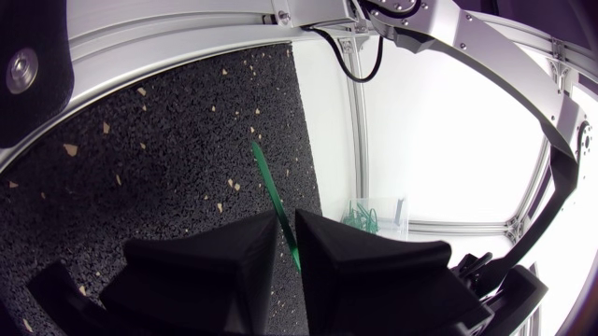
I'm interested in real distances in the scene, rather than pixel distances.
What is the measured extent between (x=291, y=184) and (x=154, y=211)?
0.162m

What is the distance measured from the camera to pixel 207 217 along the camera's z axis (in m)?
0.134

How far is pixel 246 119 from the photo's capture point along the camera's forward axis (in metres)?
0.167

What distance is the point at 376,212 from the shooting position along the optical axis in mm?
520

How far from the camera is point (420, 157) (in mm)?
602

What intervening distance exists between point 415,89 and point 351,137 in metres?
0.246

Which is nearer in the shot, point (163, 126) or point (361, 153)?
point (163, 126)

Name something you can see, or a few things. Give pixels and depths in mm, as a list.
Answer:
- bin [378, 215]: 509 mm

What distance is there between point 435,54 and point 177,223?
657 millimetres

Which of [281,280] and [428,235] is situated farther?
[428,235]

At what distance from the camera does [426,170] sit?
0.613 meters

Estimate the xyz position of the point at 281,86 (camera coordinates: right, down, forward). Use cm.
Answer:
(-0.9, -7.4, 21.3)

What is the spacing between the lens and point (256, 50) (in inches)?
6.66

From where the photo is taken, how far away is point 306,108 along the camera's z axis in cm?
30.5

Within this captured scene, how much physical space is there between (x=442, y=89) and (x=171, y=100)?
0.646 metres

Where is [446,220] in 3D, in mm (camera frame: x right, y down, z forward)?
(626, 255, 657)

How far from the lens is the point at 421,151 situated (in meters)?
0.592

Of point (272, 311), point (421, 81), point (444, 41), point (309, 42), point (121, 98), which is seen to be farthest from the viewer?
point (421, 81)
